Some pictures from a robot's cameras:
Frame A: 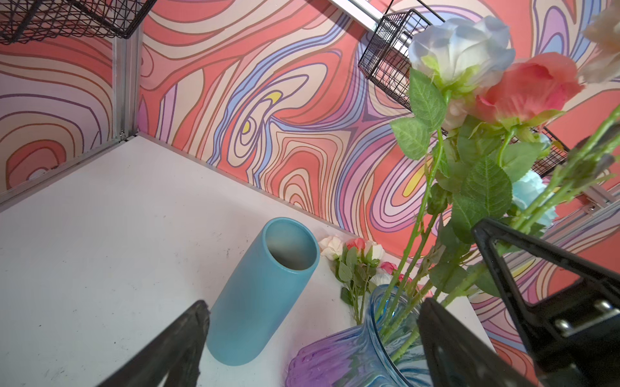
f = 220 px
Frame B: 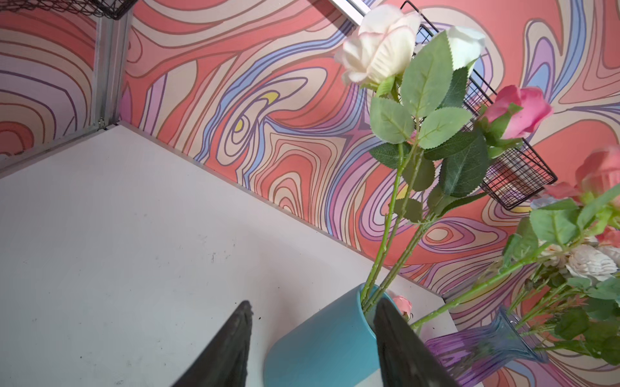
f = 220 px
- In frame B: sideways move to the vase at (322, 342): 1.4cm right
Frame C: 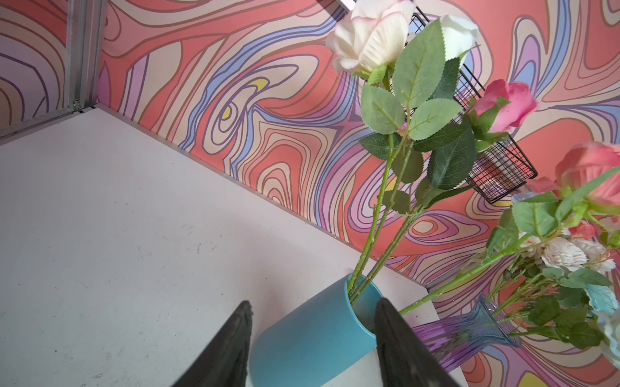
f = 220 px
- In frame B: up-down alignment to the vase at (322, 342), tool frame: 17.5cm down
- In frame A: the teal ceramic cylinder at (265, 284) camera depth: 22.0cm
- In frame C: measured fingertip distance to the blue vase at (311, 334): 19.0cm
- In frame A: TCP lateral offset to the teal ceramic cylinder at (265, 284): 4.5cm left
